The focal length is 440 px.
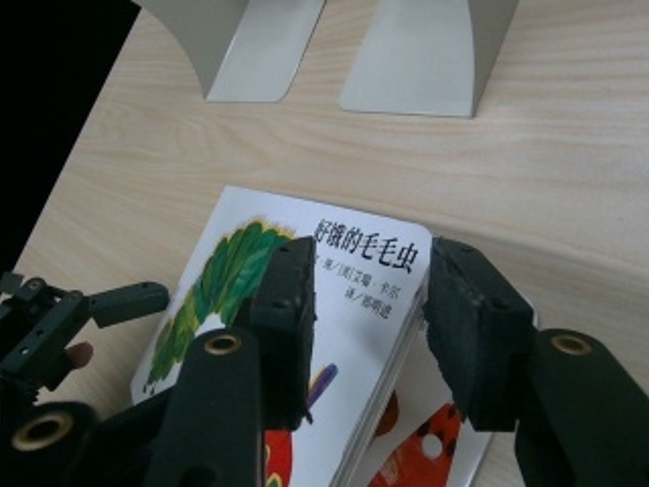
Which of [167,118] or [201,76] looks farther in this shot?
[167,118]

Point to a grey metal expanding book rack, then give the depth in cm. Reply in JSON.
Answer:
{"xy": [412, 49], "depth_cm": 23.2}

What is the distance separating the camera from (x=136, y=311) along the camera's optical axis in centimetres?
25.4

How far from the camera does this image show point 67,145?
0.523m

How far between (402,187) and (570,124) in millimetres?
74

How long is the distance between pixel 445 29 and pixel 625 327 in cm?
16.5

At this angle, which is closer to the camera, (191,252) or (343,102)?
(343,102)

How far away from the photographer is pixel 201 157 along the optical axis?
314mm

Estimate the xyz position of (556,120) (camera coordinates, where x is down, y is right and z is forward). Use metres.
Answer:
(-0.050, 0.094, 0.176)

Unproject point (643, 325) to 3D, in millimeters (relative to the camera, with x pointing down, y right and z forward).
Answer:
(27, 103, 139)

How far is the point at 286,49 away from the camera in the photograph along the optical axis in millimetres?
296

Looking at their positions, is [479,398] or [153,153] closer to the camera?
[479,398]

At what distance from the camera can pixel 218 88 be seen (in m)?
0.329

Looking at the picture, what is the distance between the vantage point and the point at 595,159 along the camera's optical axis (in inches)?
6.43

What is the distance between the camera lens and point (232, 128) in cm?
30.4

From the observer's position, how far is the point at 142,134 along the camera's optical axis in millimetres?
377

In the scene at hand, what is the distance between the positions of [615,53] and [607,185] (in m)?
0.057

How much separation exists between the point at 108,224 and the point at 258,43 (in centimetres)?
18.6
